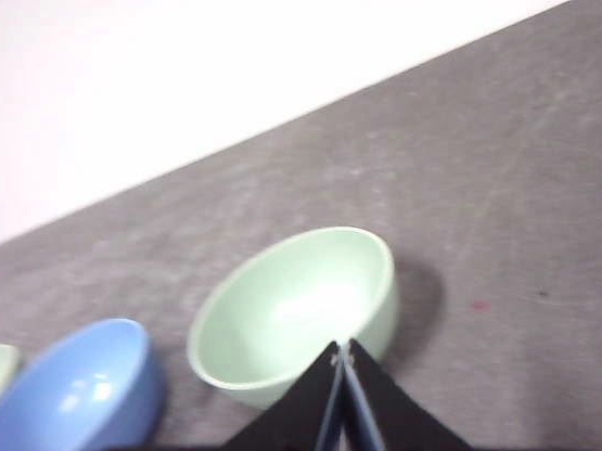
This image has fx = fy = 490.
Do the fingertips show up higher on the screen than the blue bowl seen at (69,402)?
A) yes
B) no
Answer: A)
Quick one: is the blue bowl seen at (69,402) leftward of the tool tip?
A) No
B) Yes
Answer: B)
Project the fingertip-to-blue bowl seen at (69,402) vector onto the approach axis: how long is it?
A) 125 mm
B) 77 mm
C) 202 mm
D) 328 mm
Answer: C)
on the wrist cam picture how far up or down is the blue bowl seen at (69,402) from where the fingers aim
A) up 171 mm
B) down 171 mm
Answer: B)
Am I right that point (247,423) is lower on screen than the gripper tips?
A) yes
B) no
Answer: A)
